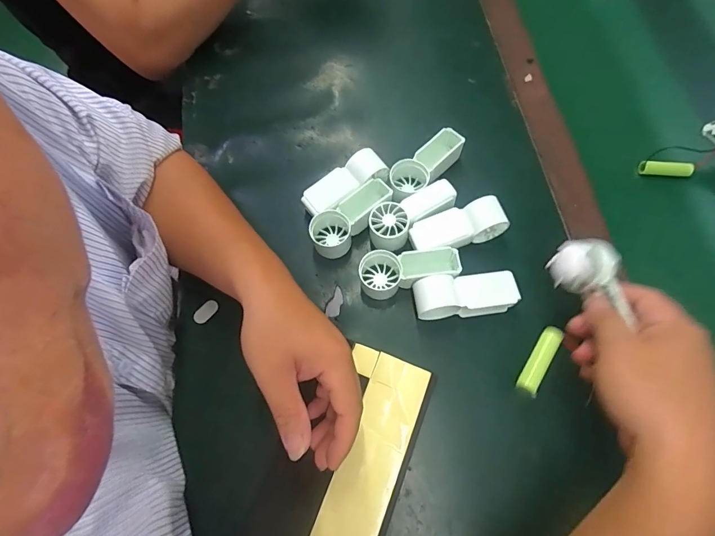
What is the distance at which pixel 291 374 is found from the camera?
0.285 m

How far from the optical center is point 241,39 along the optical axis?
545 millimetres

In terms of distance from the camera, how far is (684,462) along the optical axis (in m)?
0.225

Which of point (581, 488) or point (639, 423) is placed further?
point (581, 488)

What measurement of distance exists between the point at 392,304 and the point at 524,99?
0.302 meters

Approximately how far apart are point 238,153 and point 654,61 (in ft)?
2.091

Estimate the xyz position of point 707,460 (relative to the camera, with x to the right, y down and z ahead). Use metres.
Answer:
(0.191, 0.105, 0.221)

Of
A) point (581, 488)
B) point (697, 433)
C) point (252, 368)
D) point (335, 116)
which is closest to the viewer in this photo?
point (697, 433)

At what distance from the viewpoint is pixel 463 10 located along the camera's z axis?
0.561m

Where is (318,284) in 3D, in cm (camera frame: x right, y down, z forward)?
(-3.9, 1.6, 40.9)

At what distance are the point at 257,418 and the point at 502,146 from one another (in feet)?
1.281

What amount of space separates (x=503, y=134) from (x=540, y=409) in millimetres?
300

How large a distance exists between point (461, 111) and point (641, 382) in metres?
0.360

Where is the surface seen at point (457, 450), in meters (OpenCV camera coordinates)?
(0.093, 0.170, 0.377)

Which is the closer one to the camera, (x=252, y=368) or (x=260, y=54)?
(x=252, y=368)

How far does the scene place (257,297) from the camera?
1.002ft

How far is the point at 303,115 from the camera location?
501mm

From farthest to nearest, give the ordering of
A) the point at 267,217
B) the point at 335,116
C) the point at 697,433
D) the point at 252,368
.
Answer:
the point at 335,116 → the point at 267,217 → the point at 252,368 → the point at 697,433

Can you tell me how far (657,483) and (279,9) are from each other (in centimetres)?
65.3

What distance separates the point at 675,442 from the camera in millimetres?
227

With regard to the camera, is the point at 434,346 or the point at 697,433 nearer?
the point at 697,433

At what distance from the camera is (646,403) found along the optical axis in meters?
0.235

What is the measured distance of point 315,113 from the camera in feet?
1.644
